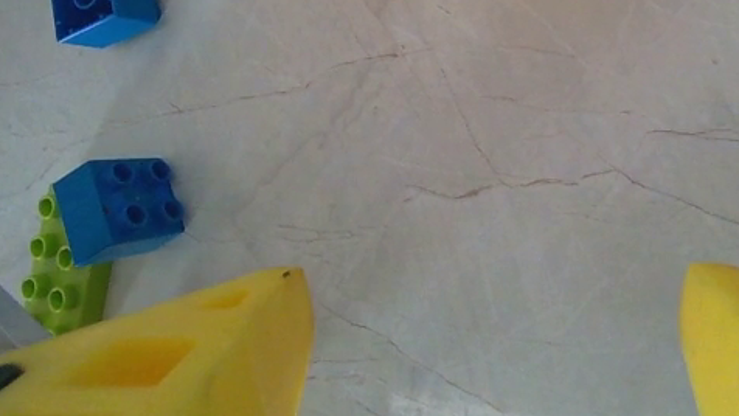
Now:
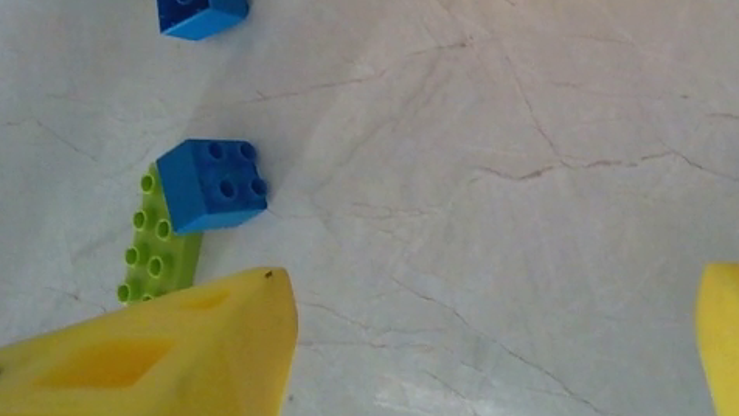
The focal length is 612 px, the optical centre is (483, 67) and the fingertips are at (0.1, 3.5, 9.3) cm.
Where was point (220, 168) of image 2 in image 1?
[128, 192]
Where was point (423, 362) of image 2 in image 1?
[355, 394]
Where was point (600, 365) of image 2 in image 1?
[541, 393]
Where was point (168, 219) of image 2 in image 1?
[69, 248]
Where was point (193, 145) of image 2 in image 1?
[95, 167]
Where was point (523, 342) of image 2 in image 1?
[461, 370]
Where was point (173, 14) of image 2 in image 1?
[71, 20]
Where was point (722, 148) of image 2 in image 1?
[665, 165]
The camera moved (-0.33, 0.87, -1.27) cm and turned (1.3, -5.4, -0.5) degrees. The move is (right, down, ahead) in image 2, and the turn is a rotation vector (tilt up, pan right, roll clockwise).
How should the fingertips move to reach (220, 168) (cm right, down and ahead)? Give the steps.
In image 1: (128, 192)
Lens distortion: small
With the camera's turn undone = (128, 192) rotated by (-1.3, 5.4, 0.5) degrees = (199, 197)
Parallax in y = 197 - 168 = 29 px
Pixels from centre = 197 - 67 = 130 px
Depth = (focal length · move down - pixels from centre · move ahead) / parallax = (612 · 0.87 - 130 · (-1.27)) / 29 = (532.44 - (-165.1)) / 29 = 697.54 / 29 = 24.1 cm
Right of the camera = (x - centre x) · depth / focal length = (220 - 483) · 24.1 / 612 = -10.4 cm
Down from the camera = (y - centre y) · depth / focal length = (168 - 67) · 24.1 / 612 = 4.0 cm
From the fingertips = (right, down, depth) - fingertips = (-10.4, 4.0, 24.1) - (0.1, 3.5, 9.3) = (-10.5, 0.5, 14.8) cm
Would closing now pinch that exact spot? no
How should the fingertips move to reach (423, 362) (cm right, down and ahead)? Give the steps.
In image 1: (355, 394)
Lens distortion: small
With the camera's turn undone = (355, 394) rotated by (-1.3, 5.4, 0.5) degrees = (410, 406)
Parallax in y = 406 - 362 = 44 px
Pixels from centre = 406 - 67 = 339 px
Depth = (focal length · move down - pixels from centre · move ahead) / parallax = (612 · 0.87 - 339 · (-1.27)) / 44 = (532.44 - (-430.53)) / 44 = 962.97 / 44 = 21.9 cm
Right of the camera = (x - centre x) · depth / focal length = (423 - 483) · 21.9 / 612 = -2.1 cm
Down from the camera = (y - centre y) · depth / focal length = (362 - 67) · 21.9 / 612 = 10.6 cm
From the fingertips = (right, down, depth) - fingertips = (-2.1, 10.6, 21.9) - (0.1, 3.5, 9.3) = (-2.2, 7.1, 12.6) cm
Would closing now pinch that exact spot? no
